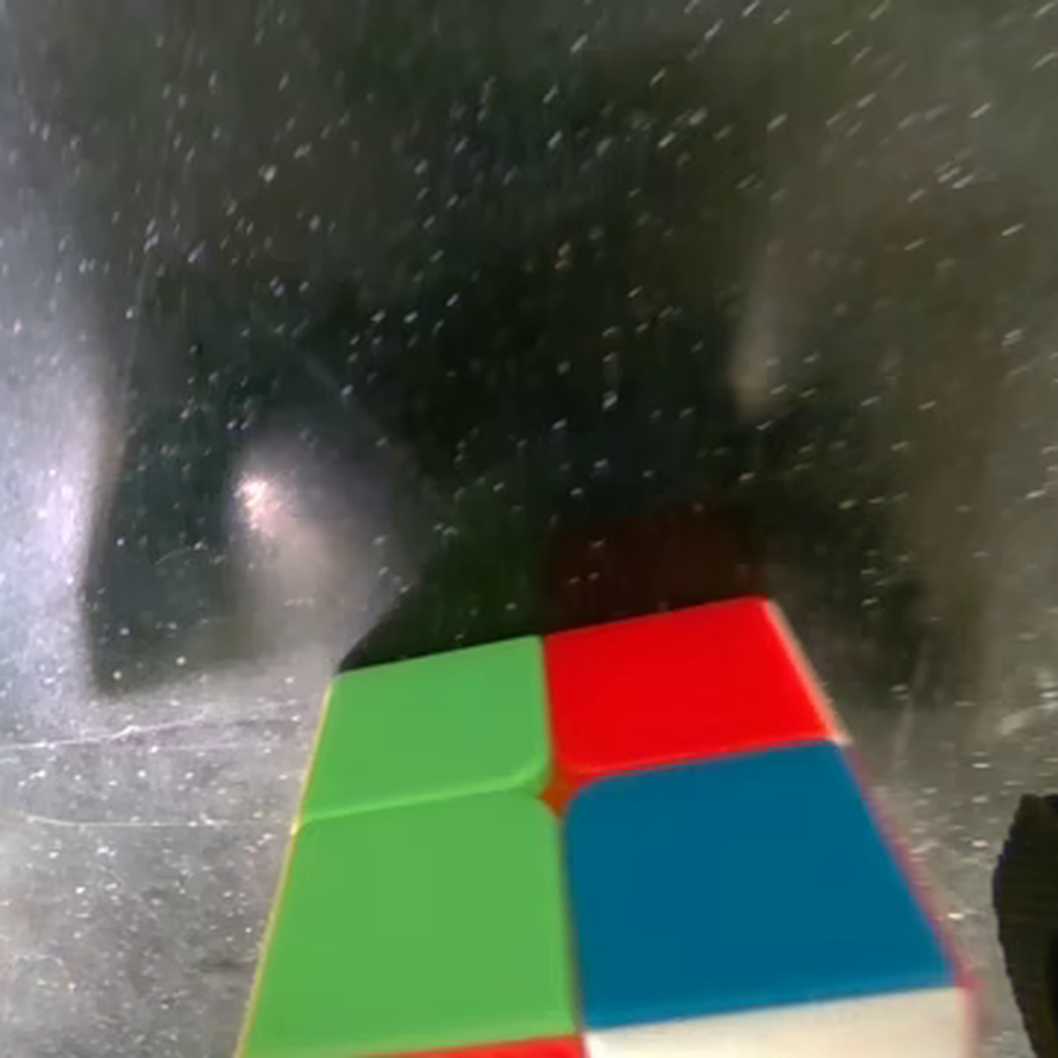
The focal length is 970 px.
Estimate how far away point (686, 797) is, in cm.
8.0
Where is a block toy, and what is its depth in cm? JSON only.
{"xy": [598, 877], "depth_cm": 7.4}
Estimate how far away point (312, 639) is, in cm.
11.1
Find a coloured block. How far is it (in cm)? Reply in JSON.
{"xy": [742, 897], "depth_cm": 6.9}
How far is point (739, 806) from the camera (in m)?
0.077
